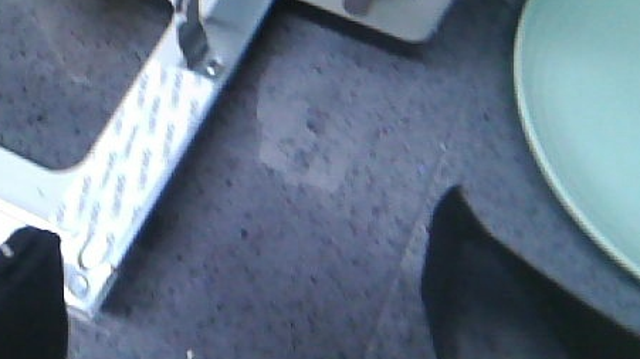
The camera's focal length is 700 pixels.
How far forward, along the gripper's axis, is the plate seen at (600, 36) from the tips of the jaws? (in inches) Close to 8.4 in.
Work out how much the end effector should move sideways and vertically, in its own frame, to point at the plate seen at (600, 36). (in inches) It's 6.6 in right and 0.9 in down.
